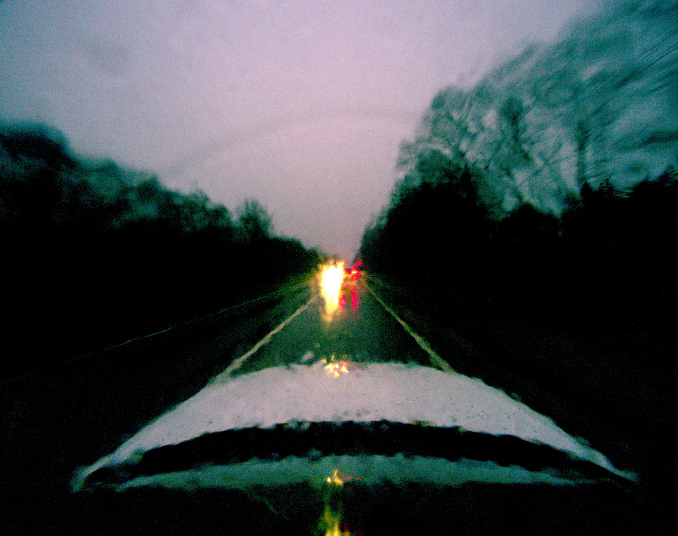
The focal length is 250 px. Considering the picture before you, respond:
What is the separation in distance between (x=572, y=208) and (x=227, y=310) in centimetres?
2516

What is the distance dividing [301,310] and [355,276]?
12.4 meters

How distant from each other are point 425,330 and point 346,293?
15.2m

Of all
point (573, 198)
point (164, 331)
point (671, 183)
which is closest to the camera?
point (164, 331)

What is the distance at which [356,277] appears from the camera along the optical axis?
21.6 meters

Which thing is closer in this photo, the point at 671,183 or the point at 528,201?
the point at 671,183

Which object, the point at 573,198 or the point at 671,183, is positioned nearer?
the point at 671,183

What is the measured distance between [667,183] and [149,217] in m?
26.6

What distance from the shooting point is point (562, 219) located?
17.6 m

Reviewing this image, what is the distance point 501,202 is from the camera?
2215cm

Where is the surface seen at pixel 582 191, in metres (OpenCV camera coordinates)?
(19.99, -6.19, 21.25)

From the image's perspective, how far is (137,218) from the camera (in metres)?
19.5

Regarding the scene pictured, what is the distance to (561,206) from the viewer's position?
17.6 meters

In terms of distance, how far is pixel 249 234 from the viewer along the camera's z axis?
114 feet

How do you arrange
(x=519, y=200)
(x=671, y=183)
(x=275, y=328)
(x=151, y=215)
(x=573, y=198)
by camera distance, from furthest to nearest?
(x=519, y=200), (x=573, y=198), (x=151, y=215), (x=671, y=183), (x=275, y=328)

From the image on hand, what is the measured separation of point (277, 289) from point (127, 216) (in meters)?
12.4

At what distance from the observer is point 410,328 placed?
252 inches

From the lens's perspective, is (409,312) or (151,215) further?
(151,215)

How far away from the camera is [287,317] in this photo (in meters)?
7.71

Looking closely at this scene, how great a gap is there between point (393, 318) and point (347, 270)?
14148mm

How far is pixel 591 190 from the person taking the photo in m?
21.3

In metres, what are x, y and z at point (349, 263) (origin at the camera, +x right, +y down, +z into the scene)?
(0.47, -0.25, 21.77)

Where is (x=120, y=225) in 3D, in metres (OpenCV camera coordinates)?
(-16.75, -3.02, 19.08)
